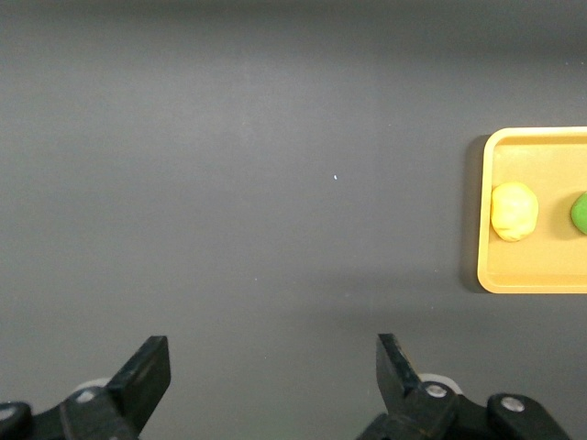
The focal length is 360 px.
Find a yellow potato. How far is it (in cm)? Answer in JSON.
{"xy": [515, 202], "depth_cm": 53.4}
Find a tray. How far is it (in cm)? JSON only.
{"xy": [543, 158], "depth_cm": 56.8}
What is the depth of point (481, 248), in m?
0.570
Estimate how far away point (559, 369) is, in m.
0.614
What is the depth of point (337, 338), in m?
0.623
